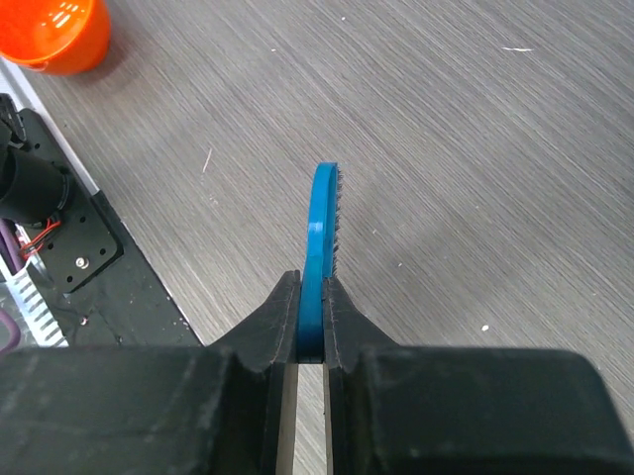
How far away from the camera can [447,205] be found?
31.8 centimetres

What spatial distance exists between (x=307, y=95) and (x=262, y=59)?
0.062 m

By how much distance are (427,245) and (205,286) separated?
0.192m

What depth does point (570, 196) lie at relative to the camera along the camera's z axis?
304mm

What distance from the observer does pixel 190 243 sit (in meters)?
0.350

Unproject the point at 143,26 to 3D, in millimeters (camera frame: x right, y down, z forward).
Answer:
(-184, -222, 403)

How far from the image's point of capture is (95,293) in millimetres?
353

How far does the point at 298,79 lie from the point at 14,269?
33.2 centimetres

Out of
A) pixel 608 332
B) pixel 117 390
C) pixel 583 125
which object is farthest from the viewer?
pixel 583 125

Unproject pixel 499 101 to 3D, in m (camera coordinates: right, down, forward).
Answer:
(0.154, -0.115, 0.327)

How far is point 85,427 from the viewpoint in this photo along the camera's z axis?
0.030 metres

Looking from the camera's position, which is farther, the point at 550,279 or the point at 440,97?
the point at 440,97

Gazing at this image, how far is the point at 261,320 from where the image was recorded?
9.7 centimetres

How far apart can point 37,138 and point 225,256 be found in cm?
24.2

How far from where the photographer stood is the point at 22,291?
0.367 meters

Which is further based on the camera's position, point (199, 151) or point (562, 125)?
point (199, 151)

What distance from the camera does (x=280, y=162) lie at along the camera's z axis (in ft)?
1.145

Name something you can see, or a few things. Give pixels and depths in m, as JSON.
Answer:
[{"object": "blue brush", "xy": [322, 213], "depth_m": 0.173}]
